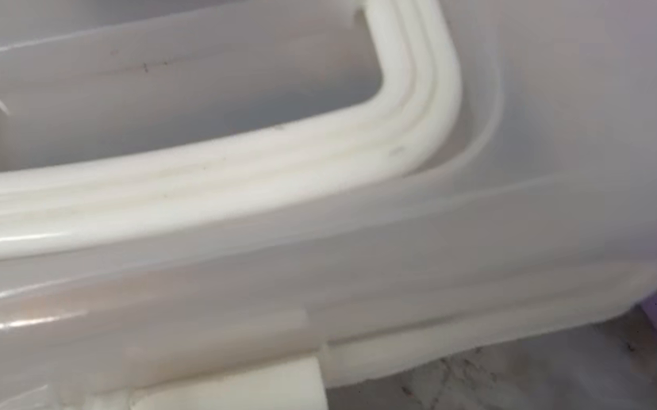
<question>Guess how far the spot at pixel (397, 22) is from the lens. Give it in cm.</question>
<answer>12.9 cm or so.</answer>
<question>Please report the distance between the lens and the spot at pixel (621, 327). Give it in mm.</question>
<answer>Approximately 246 mm.</answer>
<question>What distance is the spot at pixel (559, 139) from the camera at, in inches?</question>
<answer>Estimated at 4.7 in.</answer>
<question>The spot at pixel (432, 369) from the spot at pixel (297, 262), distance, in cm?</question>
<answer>My estimate is 13.9 cm.</answer>
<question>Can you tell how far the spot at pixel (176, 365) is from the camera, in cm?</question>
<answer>Roughly 12.6 cm from the viewpoint.</answer>
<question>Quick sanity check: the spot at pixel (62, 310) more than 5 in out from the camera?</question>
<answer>No</answer>
